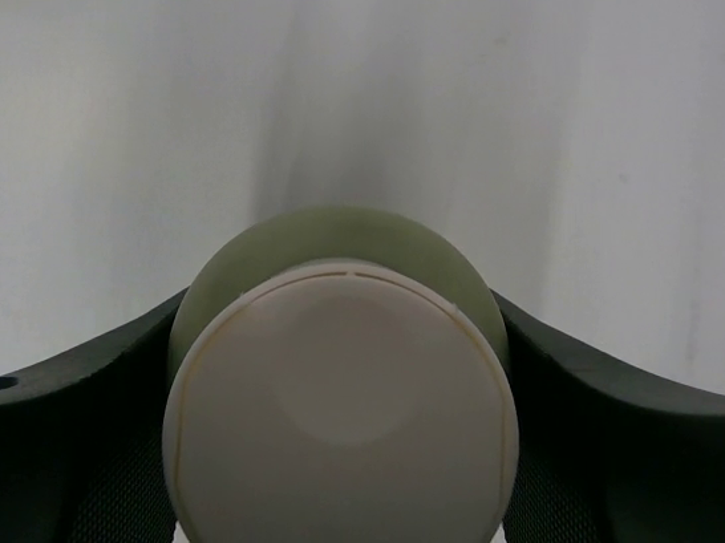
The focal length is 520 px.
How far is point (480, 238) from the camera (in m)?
0.23
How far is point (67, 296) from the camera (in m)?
0.22
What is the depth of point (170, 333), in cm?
10.8
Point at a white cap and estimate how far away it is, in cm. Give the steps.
Location: (341, 406)
Opposite edges: (169, 401), (513, 401)
Size in pixels = 513 - 169 = 344 px
Real size ≈ 4.9 cm
Distance from the camera = focal length × real size / size in pixels = 520 × 4.9 / 344 = 7.4 cm
